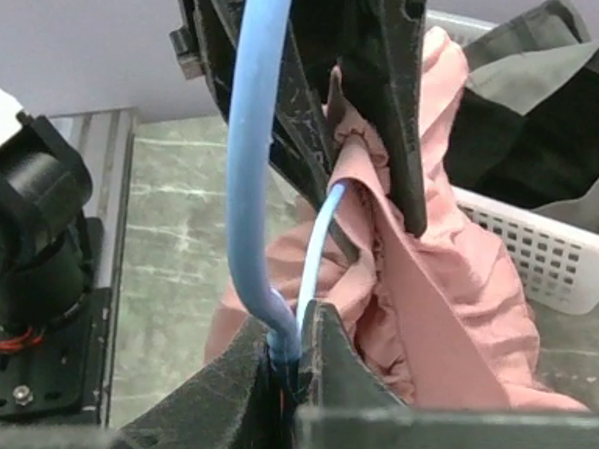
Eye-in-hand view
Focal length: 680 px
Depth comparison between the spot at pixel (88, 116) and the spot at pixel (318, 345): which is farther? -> The spot at pixel (88, 116).
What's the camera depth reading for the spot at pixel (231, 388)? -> About 9.2 centimeters.
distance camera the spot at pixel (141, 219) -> About 61.1 centimeters.
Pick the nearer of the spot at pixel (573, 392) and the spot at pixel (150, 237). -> The spot at pixel (573, 392).
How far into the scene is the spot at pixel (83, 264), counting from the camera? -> About 52.6 centimeters.
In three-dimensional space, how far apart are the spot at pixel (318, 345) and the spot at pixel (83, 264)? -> About 44.8 centimeters.
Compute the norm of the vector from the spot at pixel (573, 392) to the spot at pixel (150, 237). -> About 35.8 centimeters.
